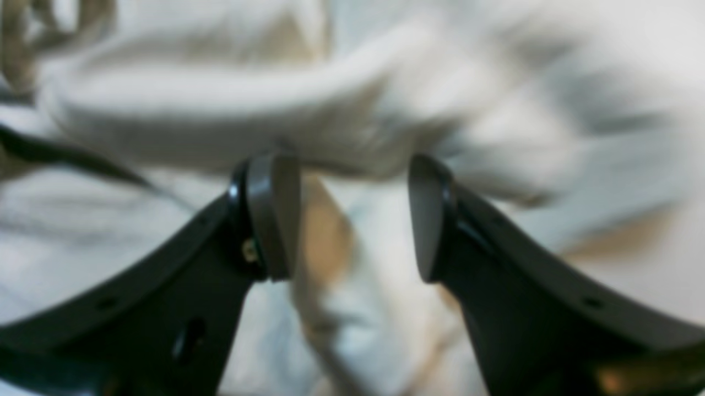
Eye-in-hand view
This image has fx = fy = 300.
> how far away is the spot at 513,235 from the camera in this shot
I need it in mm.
73 mm.
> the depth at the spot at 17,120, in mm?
117 mm.
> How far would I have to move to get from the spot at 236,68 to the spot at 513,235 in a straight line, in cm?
11.5 cm.
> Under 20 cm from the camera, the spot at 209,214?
Yep.
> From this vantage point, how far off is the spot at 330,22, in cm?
12.1 cm.
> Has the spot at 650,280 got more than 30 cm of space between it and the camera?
Nope.
